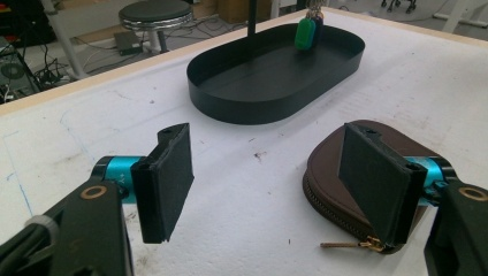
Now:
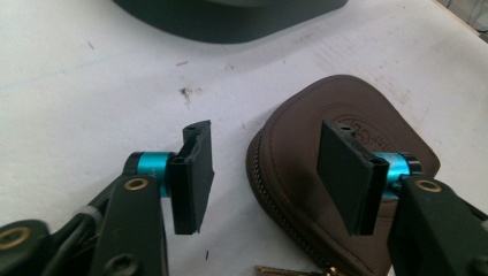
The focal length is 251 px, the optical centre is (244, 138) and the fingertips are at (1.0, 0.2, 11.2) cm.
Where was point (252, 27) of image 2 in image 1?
[290, 105]
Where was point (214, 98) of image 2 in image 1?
[275, 155]
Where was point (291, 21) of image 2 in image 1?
[317, 94]
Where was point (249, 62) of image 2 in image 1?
[292, 129]
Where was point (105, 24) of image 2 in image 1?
[206, 129]
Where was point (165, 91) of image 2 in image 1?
[245, 157]
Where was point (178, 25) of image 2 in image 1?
[245, 118]
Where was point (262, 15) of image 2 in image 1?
[296, 96]
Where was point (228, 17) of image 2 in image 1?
[273, 106]
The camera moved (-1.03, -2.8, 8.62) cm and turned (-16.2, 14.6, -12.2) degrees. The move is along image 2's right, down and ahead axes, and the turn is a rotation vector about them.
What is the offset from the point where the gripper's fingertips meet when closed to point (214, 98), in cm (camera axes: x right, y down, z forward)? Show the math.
Same point in image 1: (275, 155)
Lens distortion: small
Corrected for the turn = (275, 155) rotated by (16.2, -14.6, 12.2) degrees = (214, 83)
Shift in y = 83 - 98 = -15 px
Pixels from centre = 83 - 138 = -55 px
Depth = (focal length * move down - pixels from centre * move ahead) / shift = (251 * (-2.8) - (-55) * 8.62) / (-15) = (-702.8 - (-474.1)) / (-15) = -228.7 / (-15) = 15.2 cm
Right of the camera = (x - centre x) * depth / focal length = (214 - 244) * 15.2 / 251 = -1.8 cm
Down from the camera = (y - centre y) * depth / focal length = (98 - 138) * 15.2 / 251 = -2.4 cm
From the fingertips = (right, down, depth) - fingertips = (-1.8, -2.4, 15.2) - (1.0, 0.2, 11.2) = (-2.8, -2.6, 4.0) cm
Would the fingertips close on that exact spot? no
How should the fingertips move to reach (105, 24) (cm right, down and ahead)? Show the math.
Same point in image 1: (206, 129)
Lens distortion: small
Corrected for the turn = (206, 129) rotated by (16.2, -14.6, 12.2) degrees = (143, 35)
Shift in x = 143 - 105 = 38 px
Pixels from centre = 143 - 244 = -101 px
Depth = (focal length * move right - pixels from centre * move ahead) / shift = (251 * (-1.03) - (-101) * 8.62) / 38 = (-258.53 - (-870.62)) / 38 = 612.09 / 38 = 16.1 cm
Right of the camera = (x - centre x) * depth / focal length = (105 - 244) * 16.1 / 251 = -8.9 cm
Down from the camera = (y - centre y) * depth / focal length = (24 - 138) * 16.1 / 251 = -7.3 cm
From the fingertips = (right, down, depth) - fingertips = (-8.9, -7.3, 16.1) - (1.0, 0.2, 11.2) = (-9.9, -7.5, 4.9) cm
Would the fingertips close on that exact spot? no
